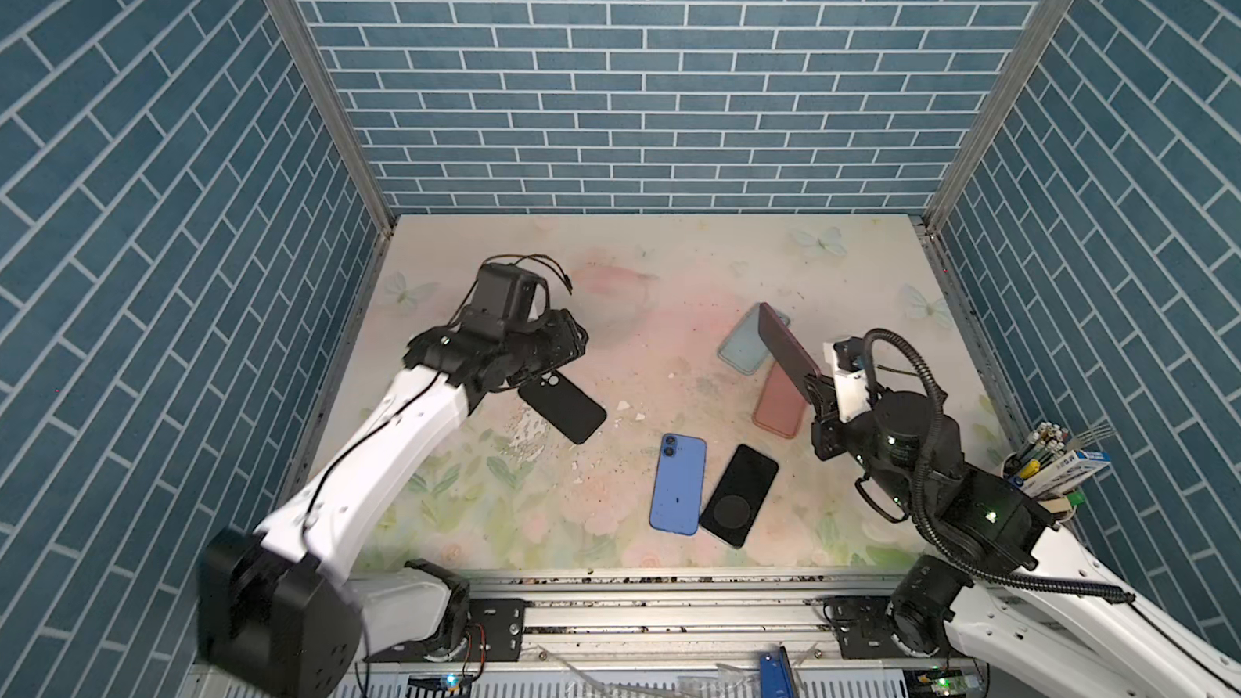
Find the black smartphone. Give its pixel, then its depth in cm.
(740, 491), 87.0 cm
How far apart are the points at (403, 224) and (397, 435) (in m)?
0.85
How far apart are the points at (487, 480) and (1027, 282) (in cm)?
95.2
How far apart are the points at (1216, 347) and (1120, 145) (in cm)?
29.4
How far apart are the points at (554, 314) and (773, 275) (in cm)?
57.9
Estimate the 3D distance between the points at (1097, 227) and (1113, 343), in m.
0.17
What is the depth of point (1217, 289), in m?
0.66
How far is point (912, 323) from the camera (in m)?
1.08
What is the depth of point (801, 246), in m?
1.20
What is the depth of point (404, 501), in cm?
86.1
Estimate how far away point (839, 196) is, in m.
1.23
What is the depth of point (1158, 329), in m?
0.73
